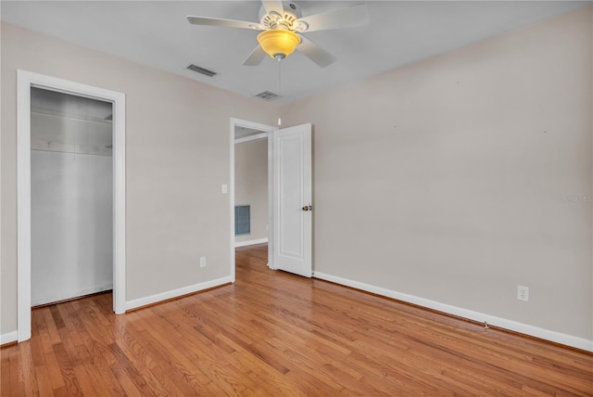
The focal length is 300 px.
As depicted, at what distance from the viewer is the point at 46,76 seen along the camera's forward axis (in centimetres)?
244

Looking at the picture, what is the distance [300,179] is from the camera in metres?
3.98

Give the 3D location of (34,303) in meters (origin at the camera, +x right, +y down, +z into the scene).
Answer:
(-2.62, 1.05, 2.96)

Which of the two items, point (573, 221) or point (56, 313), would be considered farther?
point (56, 313)

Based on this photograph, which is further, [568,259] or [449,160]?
[449,160]

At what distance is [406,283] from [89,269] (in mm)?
3503

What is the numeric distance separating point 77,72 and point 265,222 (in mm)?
4495

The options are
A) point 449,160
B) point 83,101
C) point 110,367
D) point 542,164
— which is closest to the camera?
point 110,367

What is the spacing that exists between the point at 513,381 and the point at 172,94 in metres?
3.79

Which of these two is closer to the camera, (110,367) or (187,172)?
(110,367)

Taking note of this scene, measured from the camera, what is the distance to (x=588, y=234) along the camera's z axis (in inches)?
84.4

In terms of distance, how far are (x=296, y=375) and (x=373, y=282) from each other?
5.59 ft

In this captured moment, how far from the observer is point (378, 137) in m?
3.30

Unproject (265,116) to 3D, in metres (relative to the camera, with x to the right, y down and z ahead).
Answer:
(-0.44, -1.17, 4.21)

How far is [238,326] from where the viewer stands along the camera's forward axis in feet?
8.44

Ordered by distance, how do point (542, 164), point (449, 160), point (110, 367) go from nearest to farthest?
point (110, 367) < point (542, 164) < point (449, 160)

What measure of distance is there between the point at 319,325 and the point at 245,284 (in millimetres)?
1421

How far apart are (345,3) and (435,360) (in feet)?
8.39

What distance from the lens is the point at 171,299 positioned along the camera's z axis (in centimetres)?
321

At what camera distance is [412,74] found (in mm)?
3020

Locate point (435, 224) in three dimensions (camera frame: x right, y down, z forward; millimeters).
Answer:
(1354, 249, 2885)

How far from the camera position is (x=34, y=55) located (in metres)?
2.38

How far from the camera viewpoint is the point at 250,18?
7.25ft
